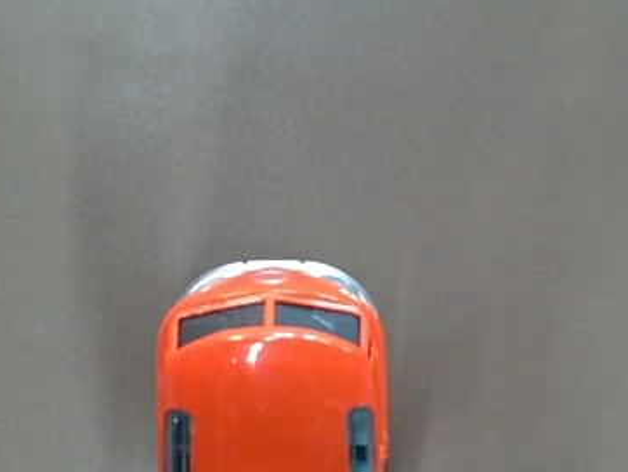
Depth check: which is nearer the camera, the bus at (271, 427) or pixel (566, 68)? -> bus at (271, 427)
